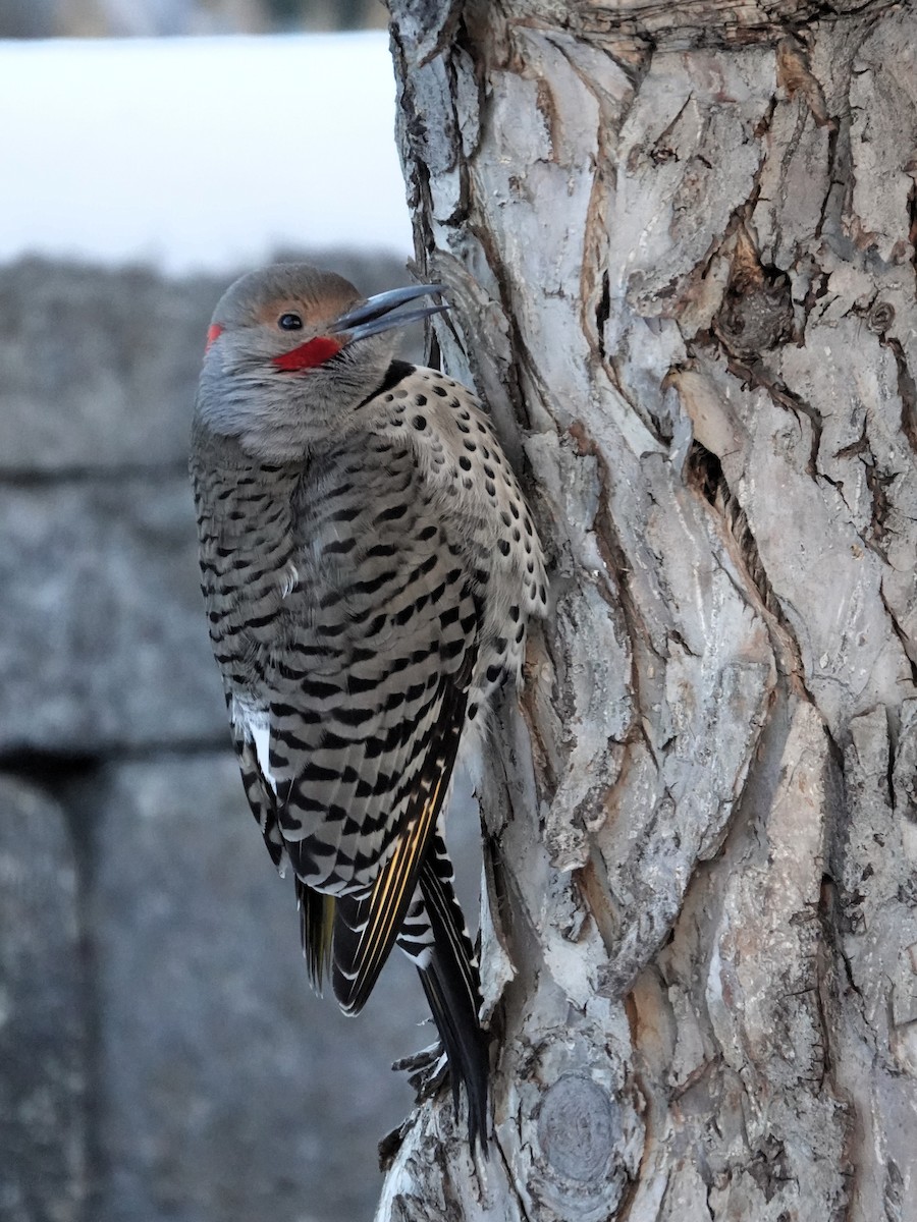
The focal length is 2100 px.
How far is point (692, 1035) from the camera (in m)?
0.558
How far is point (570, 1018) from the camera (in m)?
0.580
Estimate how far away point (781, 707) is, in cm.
54.3
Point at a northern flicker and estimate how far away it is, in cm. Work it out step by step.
Location: (356, 618)
Edges: (313, 270), (472, 1144)
Apparent span = sqrt((472 - 313)^2 + (1144 - 270)^2) = 888 px
Actual span: about 26.0 cm
Distance = focal length * actual span / apparent span = 2100 * 26.0 / 888 = 61.5 cm
